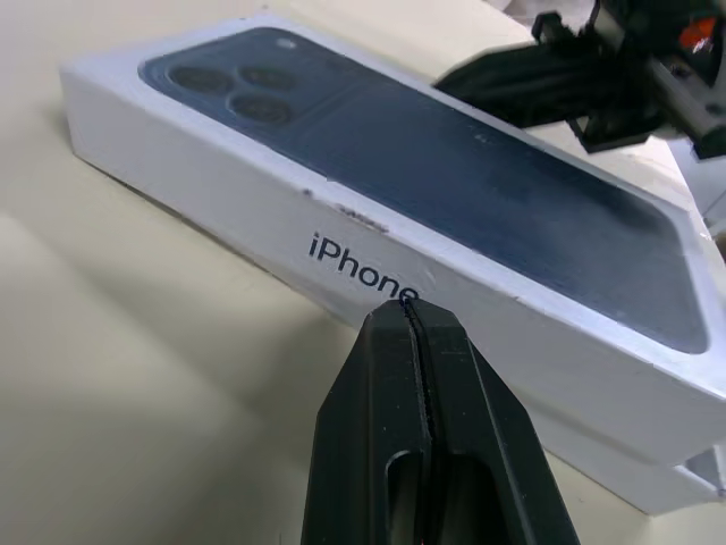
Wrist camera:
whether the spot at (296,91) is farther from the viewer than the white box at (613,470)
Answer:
Yes.
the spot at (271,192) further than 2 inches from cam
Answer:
Yes.
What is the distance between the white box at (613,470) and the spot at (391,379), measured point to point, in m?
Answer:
0.08 meters.
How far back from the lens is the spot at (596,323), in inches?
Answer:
4 inches.
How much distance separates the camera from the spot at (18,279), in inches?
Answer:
4 inches.
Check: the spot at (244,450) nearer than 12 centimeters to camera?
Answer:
Yes.
